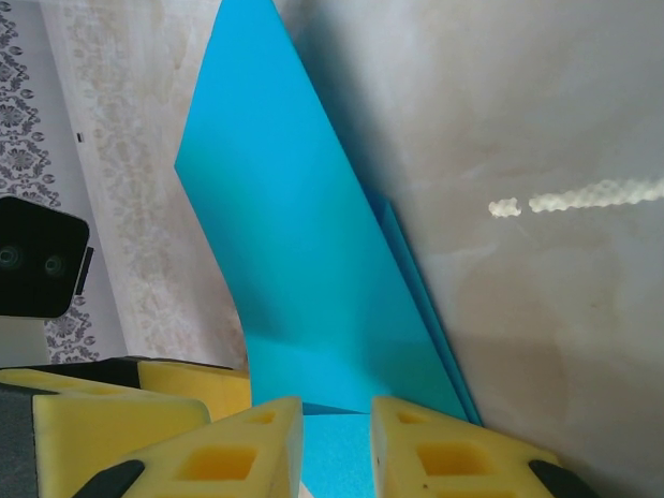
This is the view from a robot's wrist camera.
[request] I want to know how far the spot at pixel (438, 146) is from the camera. Answer in centimetres. Leave out the unit.
[reply] 7.2
[request] How far is the spot at pixel (9, 216) located from the spot at pixel (326, 214) (centimetres)? Leave out the unit.
[reply] 11.3
[request] what is distance between the spot at pixel (322, 47) and the spot at pixel (251, 161)
Answer in centimetres. Leave out the unit.
[reply] 3.3
[request] What distance separates the spot at pixel (251, 161) from the camera (centimetres)? Leave out the unit.
[reply] 11.0
[request] Checking: how far is the spot at pixel (9, 216) from my camera right now (centimetres)? Leave out the unit.
[reply] 13.7
[request] distance from camera to the spot at pixel (123, 30) (centimetres)? Leave out the unit.
[reply] 22.9
[request] Which is closest to the camera between the spot at pixel (326, 214) and the spot at pixel (76, 45)?
[reply] spot at pixel (326, 214)
